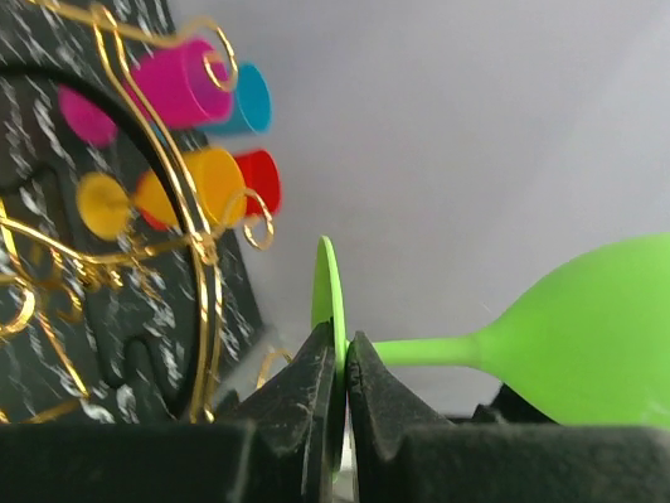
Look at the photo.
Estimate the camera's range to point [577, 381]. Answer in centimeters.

14.5

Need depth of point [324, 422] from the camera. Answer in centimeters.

8.0

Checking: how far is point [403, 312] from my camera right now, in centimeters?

84.8

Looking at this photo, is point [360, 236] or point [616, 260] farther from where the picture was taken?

point [360, 236]

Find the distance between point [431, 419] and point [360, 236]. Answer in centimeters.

74.6

